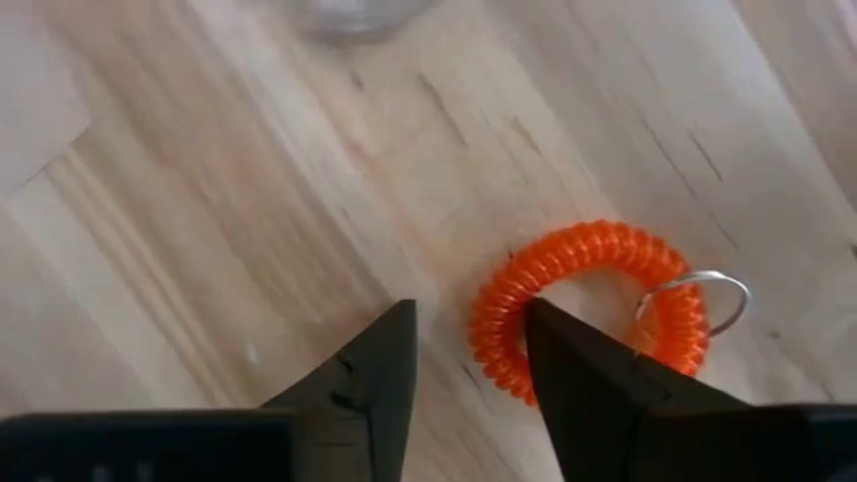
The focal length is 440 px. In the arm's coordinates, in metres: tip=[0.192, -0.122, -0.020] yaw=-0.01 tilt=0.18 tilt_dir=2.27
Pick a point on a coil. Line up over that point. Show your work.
Coil: at (497, 334)
Going straight down, the gripper lands at: (474, 316)
Gap right in the picture ≈ 0.005 m
Gap up in the picture ≈ 0.001 m
Picture right, in the arm's axes = (cos(yaw), sin(yaw)) = (cos(-0.01), sin(-0.01)) = (1.000, -0.010)
Picture up, in the arm's axes = (-sin(yaw), cos(yaw)) = (0.010, 1.000)
Move = gap right × picture right + gap up × picture up = 0.005 × (1.000, -0.010) + 0.001 × (0.010, 1.000) = (0.005, 0.001) m
Goal = tip + move = (0.192, -0.122) + (0.005, 0.001) = (0.197, -0.121) m
Length of the move = √(0.005² + 0.001²) = 0.005 m
Already lined up (within 0.02 m)? 0.005 < 0.02, so yes
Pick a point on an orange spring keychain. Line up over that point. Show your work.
Orange spring keychain: at (591, 308)
Going straight down, the gripper lands at: (474, 316)
Gap right in the picture ≈ 0.026 m
Gap up in the picture ≈ 0.006 m
Picture right, in the arm's axes = (cos(yaw), sin(yaw)) = (cos(-0.01), sin(-0.01)) = (1.000, -0.010)
Picture up, in the arm's axes = (-sin(yaw), cos(yaw)) = (0.010, 1.000)
Move = gap right × picture right + gap up × picture up = 0.026 × (1.000, -0.010) + 0.006 × (0.010, 1.000) = (0.026, 0.006) m
Goal = tip + move = (0.192, -0.122) + (0.026, 0.006) = (0.218, -0.116) m
Length of the move = √(0.026² + 0.006²) = 0.027 m
Already lined up (within 0.02 m)? 0.027 ≥ 0.02, so no
